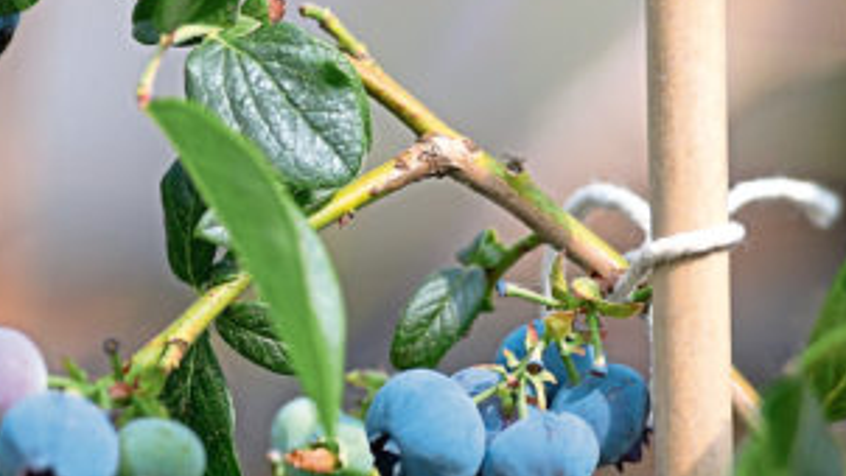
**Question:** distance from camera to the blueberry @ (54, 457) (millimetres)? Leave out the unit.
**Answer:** 321

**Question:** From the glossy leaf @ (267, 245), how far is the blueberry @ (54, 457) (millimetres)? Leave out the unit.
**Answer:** 46

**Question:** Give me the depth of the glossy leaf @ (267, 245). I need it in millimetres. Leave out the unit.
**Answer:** 292

